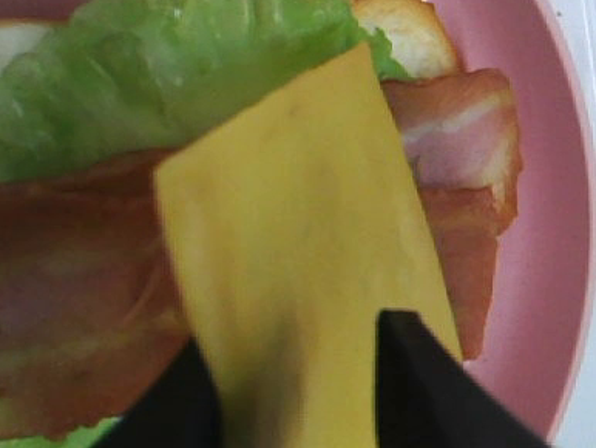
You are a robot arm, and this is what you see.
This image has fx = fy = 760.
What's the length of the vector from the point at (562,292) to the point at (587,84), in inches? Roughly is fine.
3 in
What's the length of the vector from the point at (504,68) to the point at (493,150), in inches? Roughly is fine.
1 in
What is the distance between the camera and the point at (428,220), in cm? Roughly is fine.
17 cm
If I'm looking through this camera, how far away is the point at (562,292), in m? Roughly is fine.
0.21 m
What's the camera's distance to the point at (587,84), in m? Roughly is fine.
0.24 m
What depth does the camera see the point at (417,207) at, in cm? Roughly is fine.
16 cm
